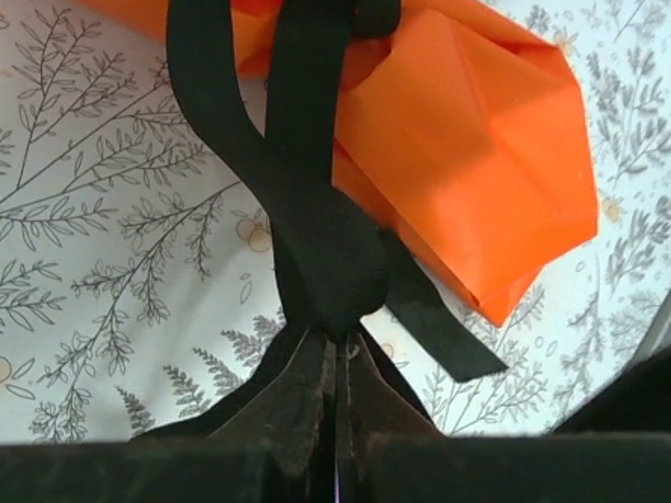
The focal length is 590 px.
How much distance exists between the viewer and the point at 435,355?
28.6cm

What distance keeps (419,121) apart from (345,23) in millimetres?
46

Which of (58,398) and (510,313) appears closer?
(58,398)

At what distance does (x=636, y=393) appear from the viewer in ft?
0.404

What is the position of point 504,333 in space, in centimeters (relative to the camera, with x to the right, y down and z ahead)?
(9.0, 4.3, 31.4)

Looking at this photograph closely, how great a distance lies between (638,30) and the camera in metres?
0.418

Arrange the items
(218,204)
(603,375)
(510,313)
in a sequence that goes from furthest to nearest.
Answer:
(603,375) → (510,313) → (218,204)

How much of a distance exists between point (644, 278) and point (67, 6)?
366 millimetres

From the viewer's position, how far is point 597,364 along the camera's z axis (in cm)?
35.5

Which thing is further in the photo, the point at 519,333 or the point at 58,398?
the point at 519,333

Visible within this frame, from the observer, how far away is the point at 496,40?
0.250m

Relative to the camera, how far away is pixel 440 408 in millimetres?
285

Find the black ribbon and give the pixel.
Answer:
(307,127)

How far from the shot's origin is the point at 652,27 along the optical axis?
42.8 cm

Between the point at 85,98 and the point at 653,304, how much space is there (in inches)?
14.33

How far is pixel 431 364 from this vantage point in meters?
0.285

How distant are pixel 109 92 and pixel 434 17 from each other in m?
0.123

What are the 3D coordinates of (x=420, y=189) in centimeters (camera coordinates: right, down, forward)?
(3.2, -2.3, 22.2)
